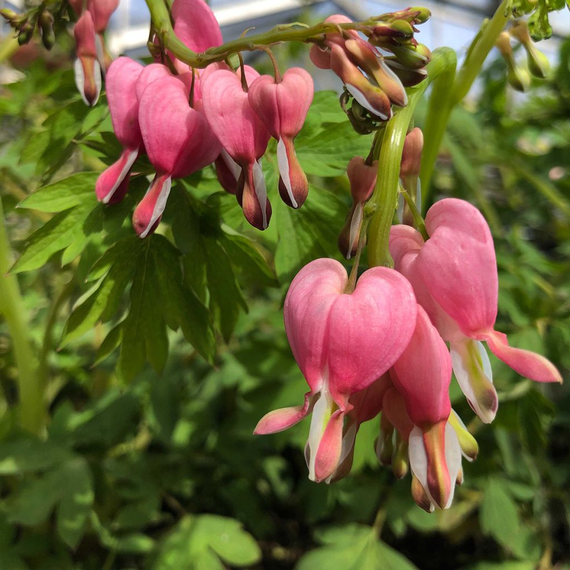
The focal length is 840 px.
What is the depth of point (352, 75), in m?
0.11
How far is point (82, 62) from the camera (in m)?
0.14
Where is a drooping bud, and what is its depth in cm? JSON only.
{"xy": [240, 138], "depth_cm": 12.3}
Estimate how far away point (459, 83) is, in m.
0.18
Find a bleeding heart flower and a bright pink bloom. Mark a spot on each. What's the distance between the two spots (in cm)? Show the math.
Bleeding heart flower: pixel (339, 349), depth ≈ 10.7 cm
Bright pink bloom: pixel (463, 298), depth ≈ 11.2 cm
Gap in the image plane ≈ 1.8 cm
Depth gap = 11.2 − 10.7 = 0.5 cm
Total distance = √(gap in the image plane² + depth gap²) = √(1.8² + 0.5²) = 1.9 cm
